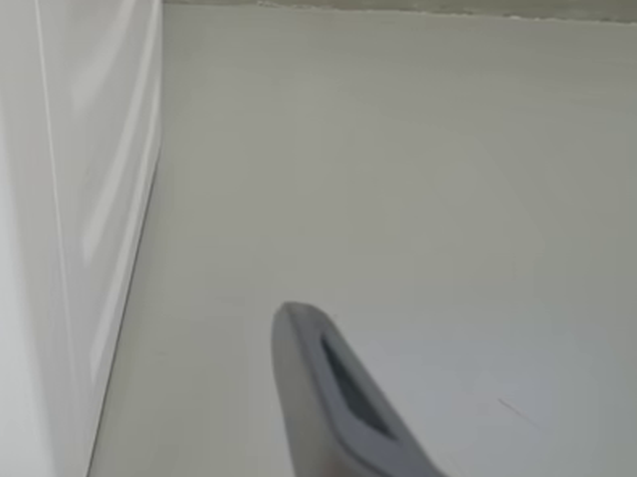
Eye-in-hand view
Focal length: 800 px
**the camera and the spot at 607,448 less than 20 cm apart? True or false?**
False

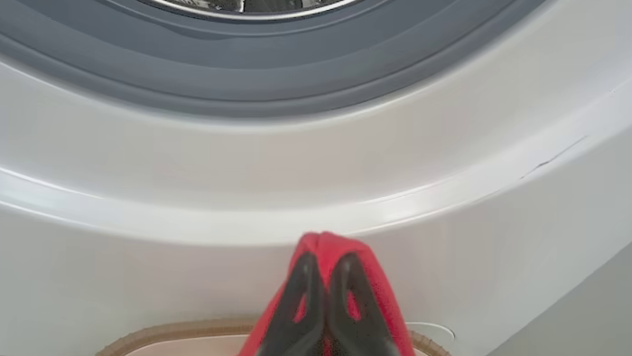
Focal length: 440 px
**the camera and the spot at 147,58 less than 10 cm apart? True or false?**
False

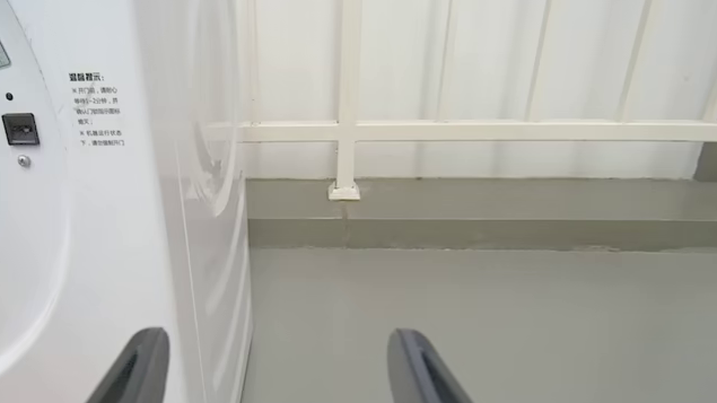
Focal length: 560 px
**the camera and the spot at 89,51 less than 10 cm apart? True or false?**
False

